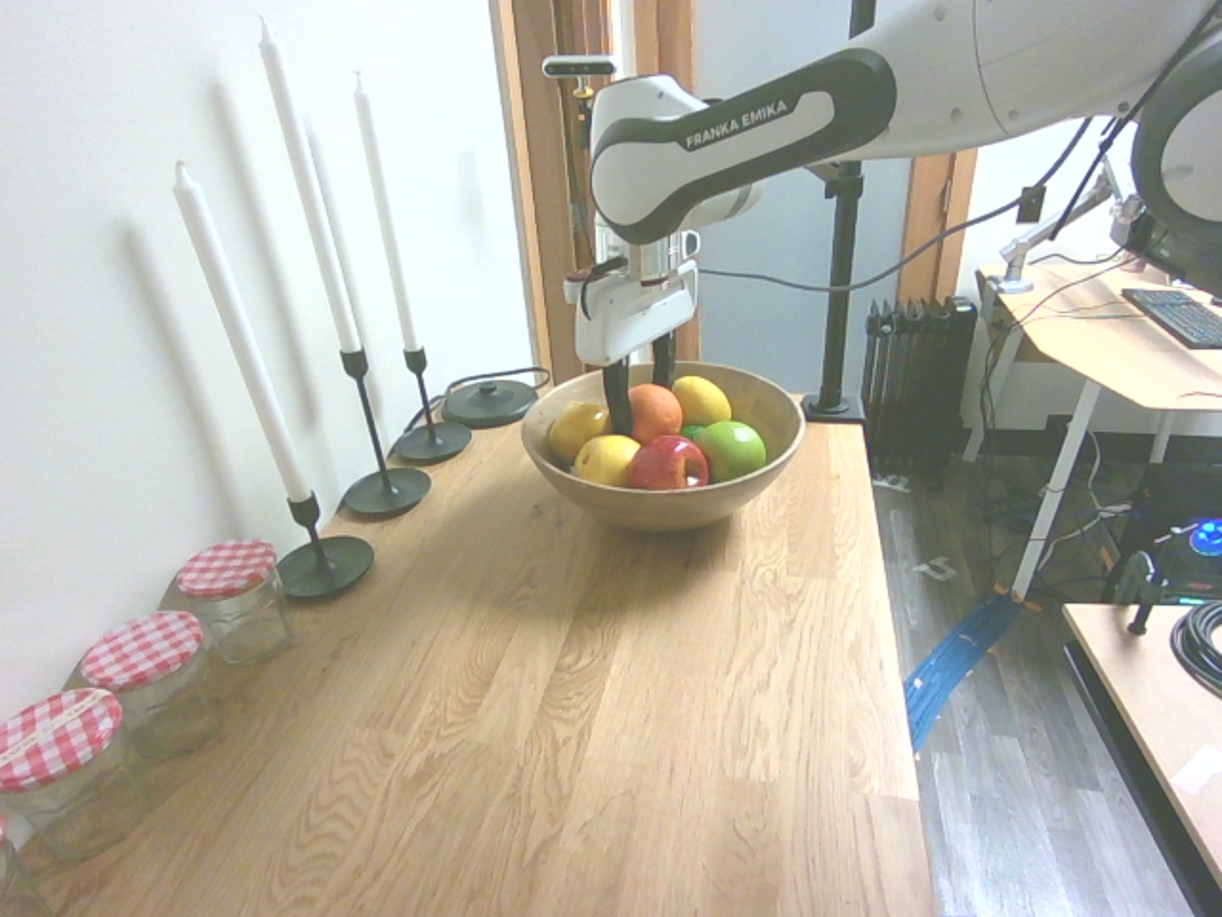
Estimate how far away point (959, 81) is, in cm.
48.3
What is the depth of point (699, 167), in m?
0.569
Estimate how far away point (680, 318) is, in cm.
85.1
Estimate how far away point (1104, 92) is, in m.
0.462
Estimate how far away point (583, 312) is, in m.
0.724
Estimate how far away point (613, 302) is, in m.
0.729
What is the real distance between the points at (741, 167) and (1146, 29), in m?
0.243
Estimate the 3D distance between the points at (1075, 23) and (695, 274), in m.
0.450
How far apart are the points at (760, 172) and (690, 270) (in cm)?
29.3
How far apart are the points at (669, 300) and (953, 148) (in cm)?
34.5
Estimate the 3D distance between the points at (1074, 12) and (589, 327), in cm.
43.2
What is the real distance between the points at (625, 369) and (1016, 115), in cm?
40.8
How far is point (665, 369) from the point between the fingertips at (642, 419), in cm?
6.3
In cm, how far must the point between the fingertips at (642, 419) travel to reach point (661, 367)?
6.4
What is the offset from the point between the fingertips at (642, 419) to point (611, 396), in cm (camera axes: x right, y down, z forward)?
-3.5, -2.1, -6.0
